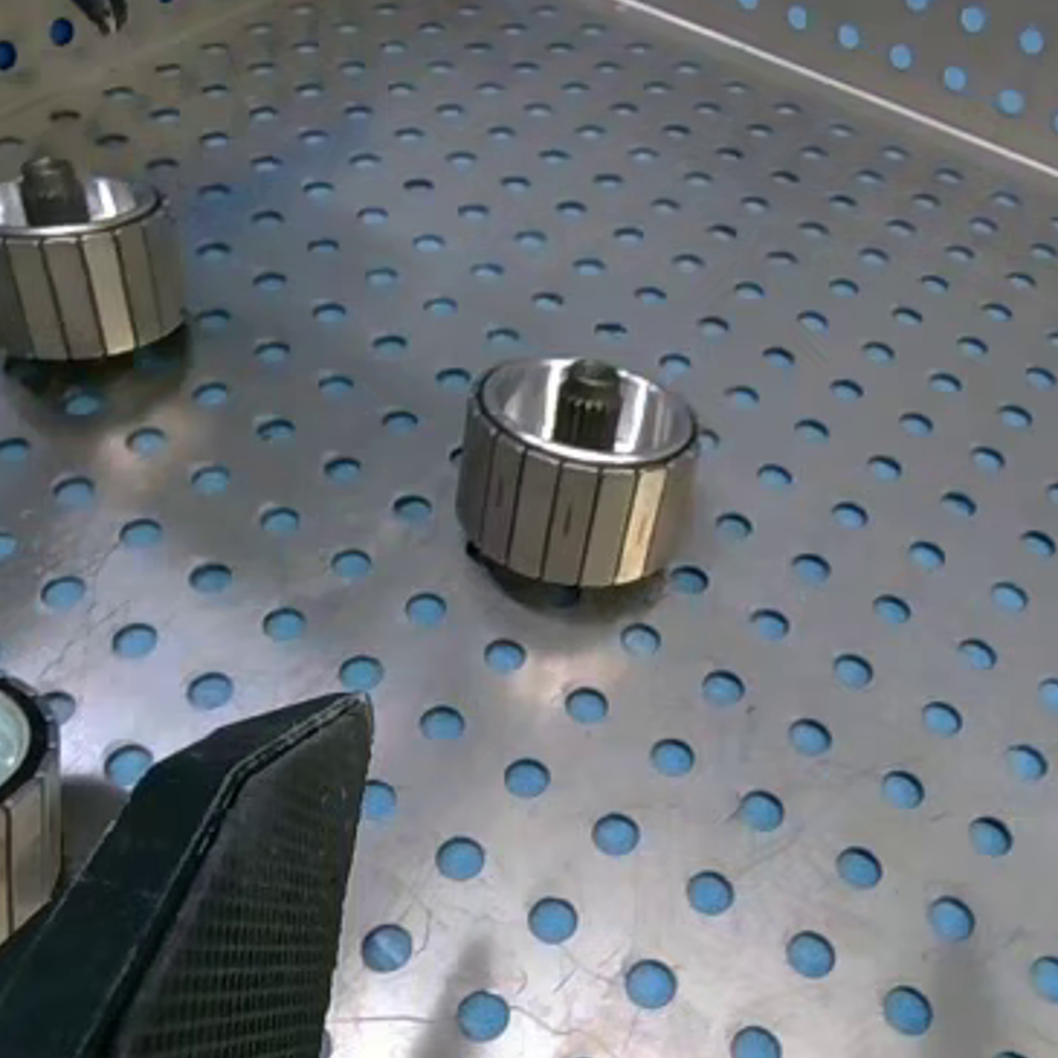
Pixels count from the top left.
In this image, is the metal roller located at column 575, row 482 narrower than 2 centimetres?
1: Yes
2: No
2
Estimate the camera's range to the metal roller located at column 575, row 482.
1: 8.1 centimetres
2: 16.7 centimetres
2
